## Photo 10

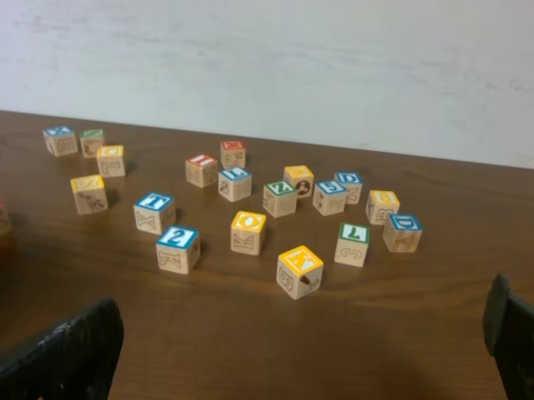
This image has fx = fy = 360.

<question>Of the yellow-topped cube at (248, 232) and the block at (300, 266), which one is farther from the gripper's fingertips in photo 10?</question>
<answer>yellow-topped cube</answer>
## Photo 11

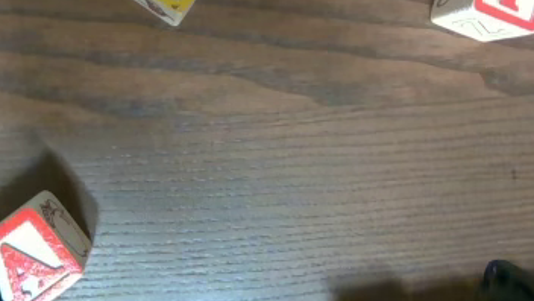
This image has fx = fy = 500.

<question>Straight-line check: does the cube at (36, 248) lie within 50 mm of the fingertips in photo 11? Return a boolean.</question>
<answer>false</answer>
